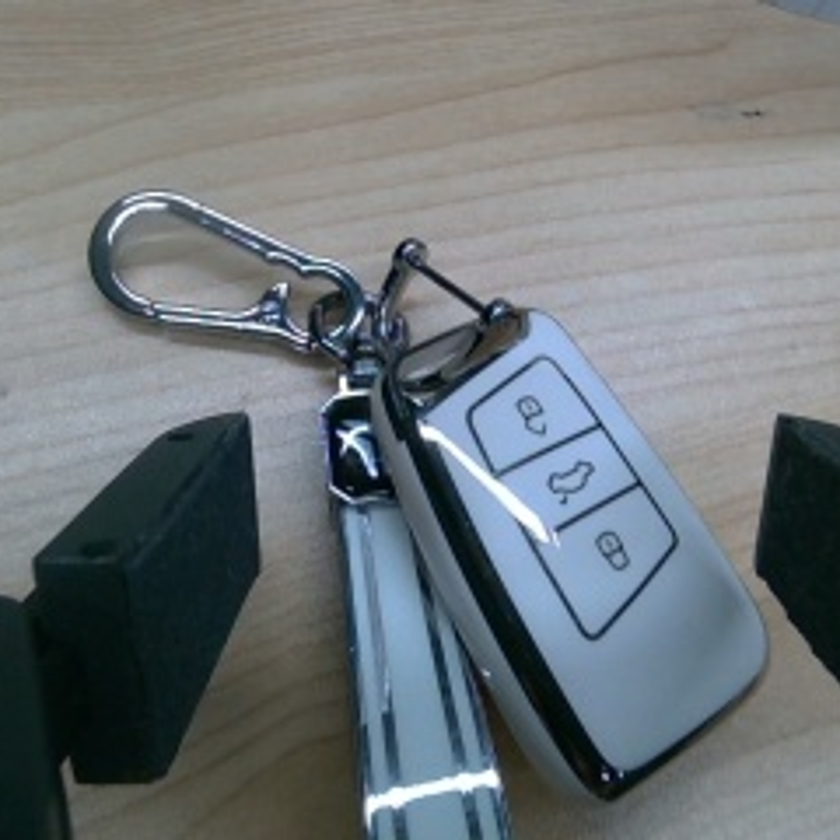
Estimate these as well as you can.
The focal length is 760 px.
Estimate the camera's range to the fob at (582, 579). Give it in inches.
3.9 in
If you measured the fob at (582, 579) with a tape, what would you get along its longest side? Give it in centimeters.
6.4 cm
